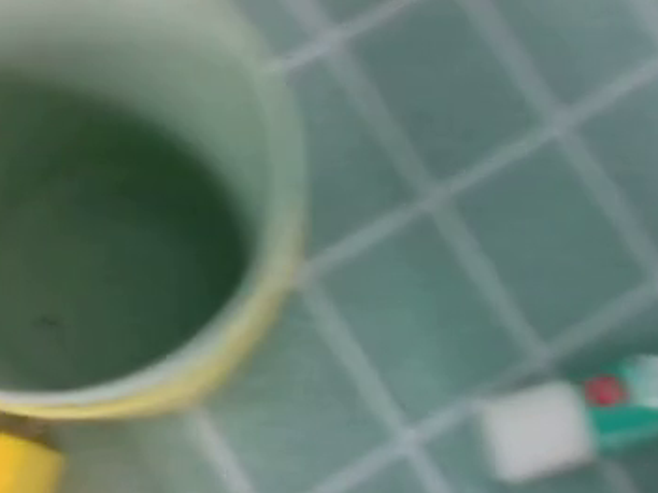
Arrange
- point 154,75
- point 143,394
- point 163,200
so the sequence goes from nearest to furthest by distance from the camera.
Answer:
1. point 143,394
2. point 154,75
3. point 163,200

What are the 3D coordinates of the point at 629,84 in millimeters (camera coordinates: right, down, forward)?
(82, -44, 308)

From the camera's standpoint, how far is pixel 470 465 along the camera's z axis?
0.277 metres

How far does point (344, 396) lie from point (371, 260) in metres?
0.036

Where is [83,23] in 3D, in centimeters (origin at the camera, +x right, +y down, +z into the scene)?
(-4.4, -4.0, 21.2)

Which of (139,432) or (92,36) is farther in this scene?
(139,432)

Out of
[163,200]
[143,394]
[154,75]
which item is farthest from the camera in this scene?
[163,200]

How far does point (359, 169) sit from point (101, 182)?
66mm

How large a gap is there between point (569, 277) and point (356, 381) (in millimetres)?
63

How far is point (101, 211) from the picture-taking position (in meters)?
0.273

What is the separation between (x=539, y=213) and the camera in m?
0.296

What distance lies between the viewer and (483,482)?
276 millimetres

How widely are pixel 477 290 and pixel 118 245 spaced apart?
0.295 ft

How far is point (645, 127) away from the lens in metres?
0.305

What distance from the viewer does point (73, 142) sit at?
10.08 inches

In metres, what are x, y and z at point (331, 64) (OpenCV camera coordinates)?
(0.001, -0.048, 0.305)

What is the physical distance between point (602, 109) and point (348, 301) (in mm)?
88

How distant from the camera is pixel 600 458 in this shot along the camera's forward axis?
27.9 cm

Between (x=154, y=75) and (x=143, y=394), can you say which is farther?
(x=154, y=75)

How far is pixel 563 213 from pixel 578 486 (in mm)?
72

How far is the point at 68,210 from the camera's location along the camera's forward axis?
271 millimetres

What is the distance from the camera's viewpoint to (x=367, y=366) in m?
0.283

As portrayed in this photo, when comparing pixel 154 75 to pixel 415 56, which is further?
pixel 415 56
